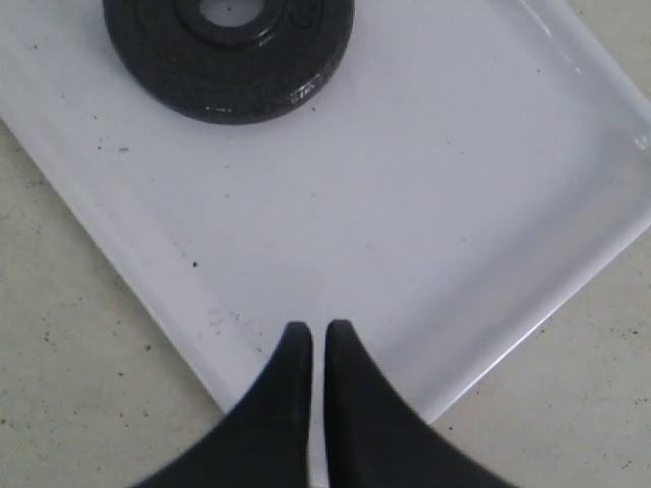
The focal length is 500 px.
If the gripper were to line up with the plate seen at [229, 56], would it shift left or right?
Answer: Left
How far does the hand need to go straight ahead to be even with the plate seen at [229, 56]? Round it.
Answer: 4 in
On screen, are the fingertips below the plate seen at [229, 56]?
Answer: Yes
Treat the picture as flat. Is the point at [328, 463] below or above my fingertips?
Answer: Below
